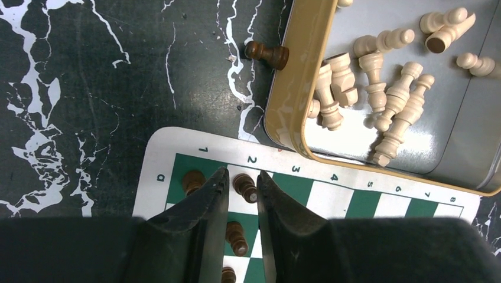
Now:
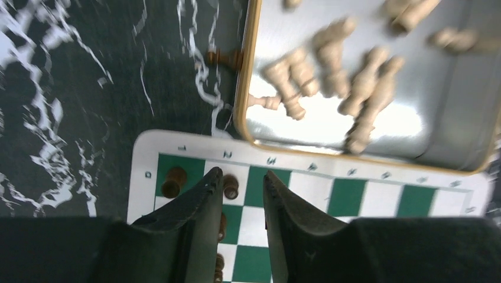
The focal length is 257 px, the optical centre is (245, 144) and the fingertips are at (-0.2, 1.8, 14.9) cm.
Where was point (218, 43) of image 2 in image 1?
[255, 36]
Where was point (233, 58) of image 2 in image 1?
[277, 55]
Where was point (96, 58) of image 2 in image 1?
[113, 32]
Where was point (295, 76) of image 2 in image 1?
[334, 83]
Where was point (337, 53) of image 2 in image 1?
[379, 64]
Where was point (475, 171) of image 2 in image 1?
[490, 193]
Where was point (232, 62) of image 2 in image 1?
[276, 59]
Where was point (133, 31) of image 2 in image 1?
[163, 7]
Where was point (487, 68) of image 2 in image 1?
[499, 94]
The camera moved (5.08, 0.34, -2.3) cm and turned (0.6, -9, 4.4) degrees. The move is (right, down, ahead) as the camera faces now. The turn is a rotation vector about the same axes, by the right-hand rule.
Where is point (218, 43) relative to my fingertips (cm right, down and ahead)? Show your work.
In image 1: (255, 36)
Lens distortion: small
Corrected for the turn = (255, 36) rotated by (-0.6, 9, -4.4) degrees = (287, 35)
Shift in x = 287 − 218 = 69 px
Pixels from centre = 287 − 245 = 42 px
Depth = (focal length × move right − pixels from centre × move ahead) ÷ shift = (257 × 5.08 − 42 × (-2.3)) ÷ 69 = (1305.56 − (-96.6)) ÷ 69 = 1402.16 ÷ 69 = 20.3 cm
Right of the camera = (x − centre x) × depth ÷ focal length = (218 − 245) × 20.3 ÷ 257 = -2.1 cm
Down from the camera = (y − centre y) × depth ÷ focal length = (43 − 144) × 20.3 ÷ 257 = -8.0 cm
From the fingertips = (right, down, depth) − fingertips = (-2.1, -8.0, 20.3) − (-0.2, 1.8, 14.9) = (-1.9, -9.8, 5.4) cm
Between the fingers? no
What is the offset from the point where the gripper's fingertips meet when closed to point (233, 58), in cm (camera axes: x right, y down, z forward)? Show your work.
In image 1: (277, 55)
Lens distortion: small
Corrected for the turn = (277, 55) rotated by (-0.6, 9, -4.4) degrees = (312, 52)
Shift in x = 312 − 233 = 79 px
Pixels from centre = 312 − 245 = 67 px
Depth = (focal length × move right − pixels from centre × move ahead) ÷ shift = (257 × 5.08 − 67 × (-2.3)) ÷ 79 = (1305.56 − (-154.1)) ÷ 79 = 1459.66 ÷ 79 = 18.5 cm
Right of the camera = (x − centre x) × depth ÷ focal length = (233 − 245) × 18.5 ÷ 257 = -0.9 cm
Down from the camera = (y − centre y) × depth ÷ focal length = (58 − 144) × 18.5 ÷ 257 = -6.2 cm
From the fingertips = (right, down, depth) − fingertips = (-0.9, -6.2, 18.5) − (-0.2, 1.8, 14.9) = (-0.7, -8.0, 3.6) cm
Between the fingers? no
